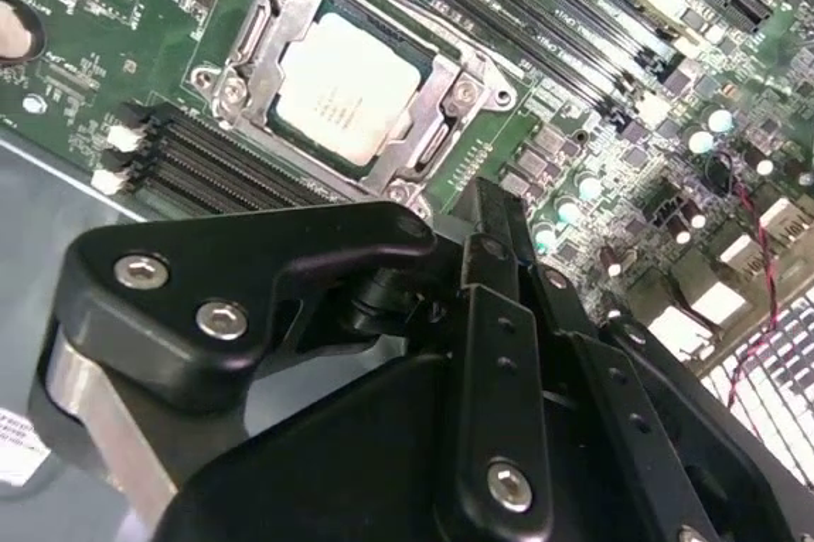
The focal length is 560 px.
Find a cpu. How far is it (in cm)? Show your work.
Pixel: (347, 87)
Edge pixels: (287, 52), (395, 124)
Apparent size = √((395 - 287)² + (124 - 52)²) = 130 px
Actual size ≈ 4.5 cm
Distance = focal length · actual size / apparent size = 560 · 4.5 / 130 = 19.4 cm
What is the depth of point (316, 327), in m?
0.10
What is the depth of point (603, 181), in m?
0.22
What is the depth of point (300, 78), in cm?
19.7
